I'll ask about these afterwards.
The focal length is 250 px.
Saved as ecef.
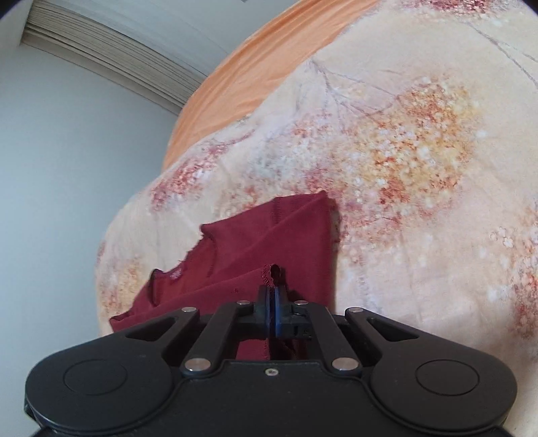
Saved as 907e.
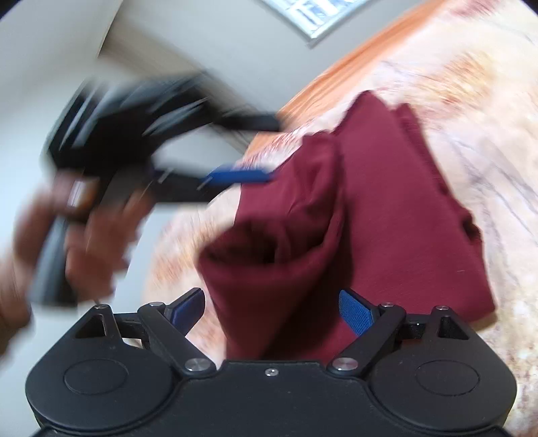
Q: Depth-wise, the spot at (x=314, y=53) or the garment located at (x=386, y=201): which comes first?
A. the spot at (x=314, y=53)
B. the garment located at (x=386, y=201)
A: B
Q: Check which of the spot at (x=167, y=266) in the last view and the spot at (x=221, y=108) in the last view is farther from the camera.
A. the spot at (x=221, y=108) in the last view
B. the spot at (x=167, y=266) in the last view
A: B
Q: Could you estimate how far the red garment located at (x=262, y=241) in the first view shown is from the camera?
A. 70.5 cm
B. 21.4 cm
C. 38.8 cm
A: B
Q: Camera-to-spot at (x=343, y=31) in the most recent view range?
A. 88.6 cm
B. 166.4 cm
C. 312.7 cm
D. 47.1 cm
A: B
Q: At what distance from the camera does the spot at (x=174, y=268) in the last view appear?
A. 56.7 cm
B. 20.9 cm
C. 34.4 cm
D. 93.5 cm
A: A
